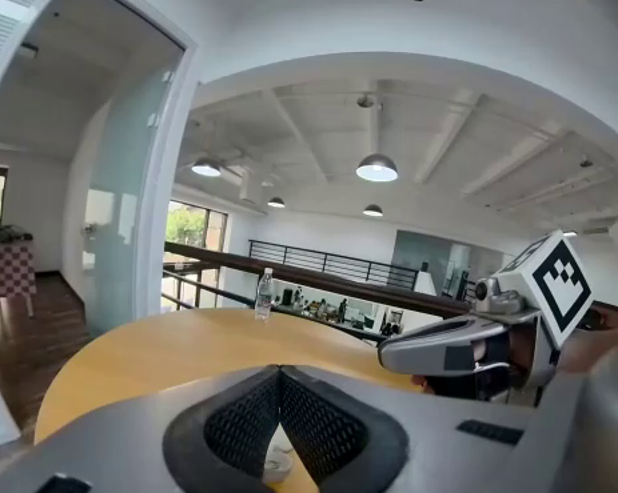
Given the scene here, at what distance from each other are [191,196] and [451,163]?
618.4 centimetres

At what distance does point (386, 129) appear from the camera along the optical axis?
3728 mm

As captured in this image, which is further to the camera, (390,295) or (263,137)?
(263,137)

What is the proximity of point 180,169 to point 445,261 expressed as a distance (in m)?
7.378

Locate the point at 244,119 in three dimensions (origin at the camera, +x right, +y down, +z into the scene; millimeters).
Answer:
(-1133, -2448, 3390)

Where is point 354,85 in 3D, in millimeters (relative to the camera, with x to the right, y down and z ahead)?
(711, -2311, 2535)

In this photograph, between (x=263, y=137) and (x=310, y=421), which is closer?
(x=310, y=421)

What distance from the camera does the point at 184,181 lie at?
3.869 meters

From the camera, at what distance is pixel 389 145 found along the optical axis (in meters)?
4.253

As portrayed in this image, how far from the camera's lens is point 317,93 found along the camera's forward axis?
2.705 metres

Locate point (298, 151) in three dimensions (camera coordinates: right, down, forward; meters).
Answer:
(-0.211, -2.277, 4.612)

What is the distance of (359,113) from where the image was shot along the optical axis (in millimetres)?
3227

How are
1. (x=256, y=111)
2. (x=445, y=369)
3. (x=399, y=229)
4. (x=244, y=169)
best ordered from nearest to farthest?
(x=445, y=369)
(x=256, y=111)
(x=244, y=169)
(x=399, y=229)

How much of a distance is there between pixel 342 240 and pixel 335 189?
154.5cm

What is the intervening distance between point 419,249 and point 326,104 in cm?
471.0

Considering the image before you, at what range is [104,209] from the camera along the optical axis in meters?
0.992

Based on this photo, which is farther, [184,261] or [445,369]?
[184,261]

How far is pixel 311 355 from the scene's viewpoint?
60.8 centimetres

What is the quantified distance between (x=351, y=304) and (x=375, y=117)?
457.9 centimetres

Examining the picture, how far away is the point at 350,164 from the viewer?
5.186 metres

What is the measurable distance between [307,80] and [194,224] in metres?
5.173

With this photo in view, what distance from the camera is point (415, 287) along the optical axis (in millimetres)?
5469

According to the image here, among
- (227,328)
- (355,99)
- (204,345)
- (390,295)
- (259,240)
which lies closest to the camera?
(204,345)
